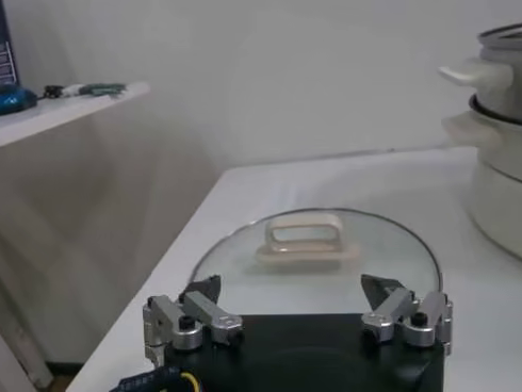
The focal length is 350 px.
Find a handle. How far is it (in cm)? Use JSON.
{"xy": [479, 74], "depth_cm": 32.6}
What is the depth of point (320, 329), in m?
0.16
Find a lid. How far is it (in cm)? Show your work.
Position in the image: (290, 263)
Opposite edges: (199, 264), (433, 258)
Span in the image = √((433 − 199)² + (264 − 258)²) = 234 px
True span ≈ 28.6 cm
Depth = focal length × true span ÷ span in the image = 350 × 28.6 ÷ 234 = 42.8 cm
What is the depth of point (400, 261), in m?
0.40
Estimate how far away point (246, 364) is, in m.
0.14
